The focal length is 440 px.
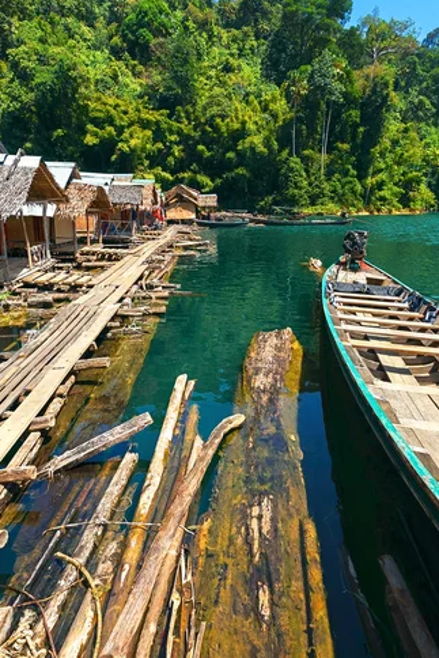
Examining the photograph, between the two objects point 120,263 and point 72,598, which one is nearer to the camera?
point 72,598

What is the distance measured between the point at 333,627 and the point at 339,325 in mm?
6404

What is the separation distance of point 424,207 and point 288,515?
68.8 metres

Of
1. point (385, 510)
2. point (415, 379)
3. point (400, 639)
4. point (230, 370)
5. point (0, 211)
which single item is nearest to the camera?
point (400, 639)

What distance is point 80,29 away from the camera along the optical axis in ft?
209

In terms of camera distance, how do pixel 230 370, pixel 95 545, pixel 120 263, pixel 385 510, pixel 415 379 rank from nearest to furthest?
pixel 95 545, pixel 385 510, pixel 415 379, pixel 230 370, pixel 120 263

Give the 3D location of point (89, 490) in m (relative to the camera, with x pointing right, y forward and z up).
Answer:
(-1.85, 6.44, -2.28)

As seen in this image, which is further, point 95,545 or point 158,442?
point 158,442

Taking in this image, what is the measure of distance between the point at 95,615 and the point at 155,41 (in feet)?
255

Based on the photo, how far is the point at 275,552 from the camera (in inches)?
215

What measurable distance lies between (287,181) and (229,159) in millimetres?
7731

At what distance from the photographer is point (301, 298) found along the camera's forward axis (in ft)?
60.8

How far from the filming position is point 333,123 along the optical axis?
58117 mm

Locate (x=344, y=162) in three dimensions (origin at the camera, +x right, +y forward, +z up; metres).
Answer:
(17.06, 57.71, 22.74)

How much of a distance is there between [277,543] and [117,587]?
6.52 feet

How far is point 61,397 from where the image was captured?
8.71 m

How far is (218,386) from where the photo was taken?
1027cm

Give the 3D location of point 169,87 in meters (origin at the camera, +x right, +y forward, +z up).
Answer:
(-6.46, 54.67, 31.06)

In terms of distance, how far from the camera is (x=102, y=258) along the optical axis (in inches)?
946

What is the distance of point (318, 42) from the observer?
61442mm

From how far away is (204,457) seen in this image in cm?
679

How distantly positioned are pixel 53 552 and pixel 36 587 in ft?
1.56

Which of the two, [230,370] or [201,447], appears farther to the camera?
[230,370]
